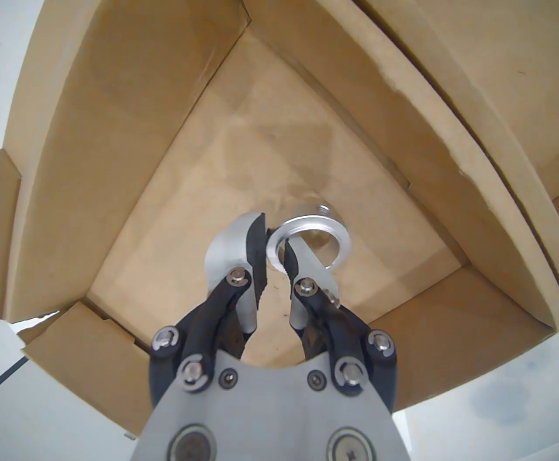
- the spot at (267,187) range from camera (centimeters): 14.1
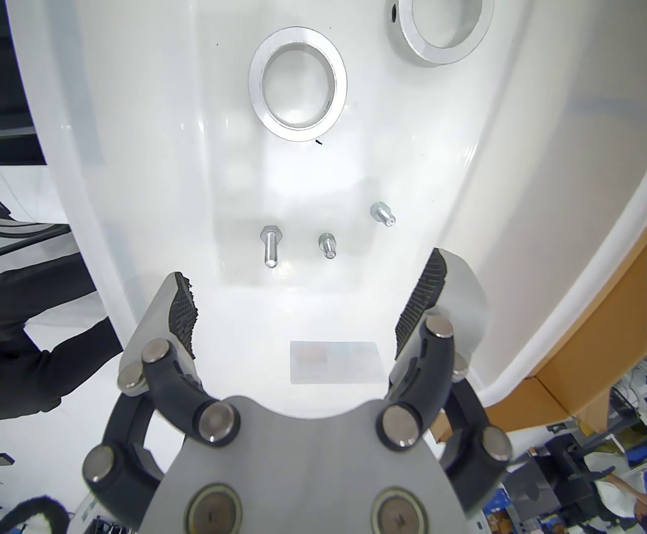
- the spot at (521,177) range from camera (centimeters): 16.4
